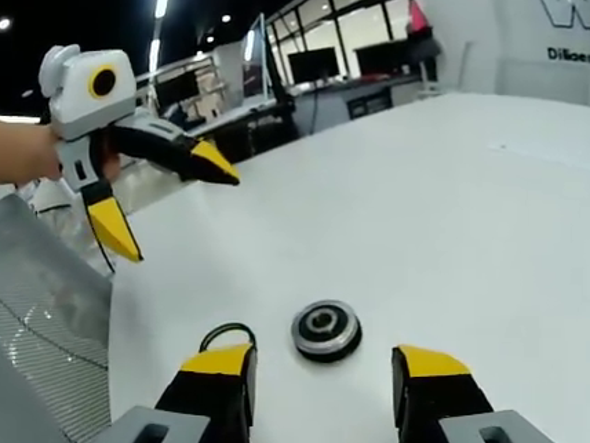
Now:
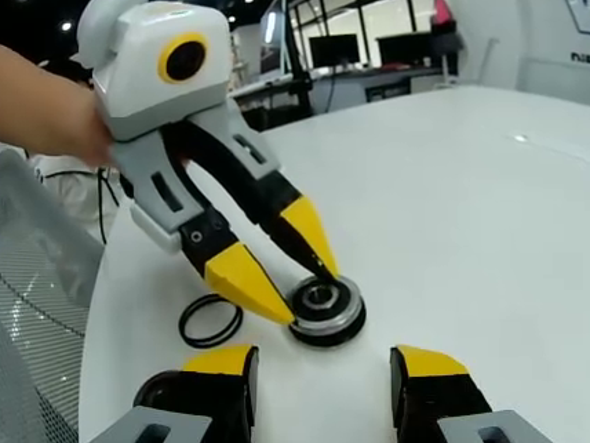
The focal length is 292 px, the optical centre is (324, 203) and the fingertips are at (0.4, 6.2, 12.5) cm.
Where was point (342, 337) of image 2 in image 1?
[342, 353]
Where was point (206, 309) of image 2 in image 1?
[222, 336]
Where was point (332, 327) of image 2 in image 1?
[334, 346]
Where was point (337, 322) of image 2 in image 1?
[337, 341]
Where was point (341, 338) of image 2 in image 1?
[341, 355]
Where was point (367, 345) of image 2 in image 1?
[365, 360]
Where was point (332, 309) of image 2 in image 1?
[333, 331]
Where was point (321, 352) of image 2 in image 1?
[325, 367]
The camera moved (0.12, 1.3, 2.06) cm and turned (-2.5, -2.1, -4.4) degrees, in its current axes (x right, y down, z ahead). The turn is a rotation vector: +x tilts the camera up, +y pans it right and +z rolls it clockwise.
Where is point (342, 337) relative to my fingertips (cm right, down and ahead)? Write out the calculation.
Match in image 1: (342, 353)
Lens distortion: too large to triangulate
Estimated depth ≈ 13.6 cm
Right of the camera ≈ 0.9 cm
Down from the camera ≈ 6.8 cm
Offset = (right, down, depth) - fingertips = (0.9, 6.8, 13.6) - (0.4, 6.2, 12.5) = (0.5, 0.6, 1.1) cm
Would closing now pinch that exact spot? maybe
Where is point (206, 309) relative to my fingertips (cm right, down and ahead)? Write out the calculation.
Match in image 1: (222, 336)
Lens distortion: too large to triangulate
Estimated depth ≈ 17.7 cm
Right of the camera ≈ -8.0 cm
Down from the camera ≈ 7.2 cm
Offset = (right, down, depth) - fingertips = (-8.0, 7.2, 17.7) - (0.4, 6.2, 12.5) = (-8.4, 1.0, 5.2) cm
Would closing now pinch that exact spot? no
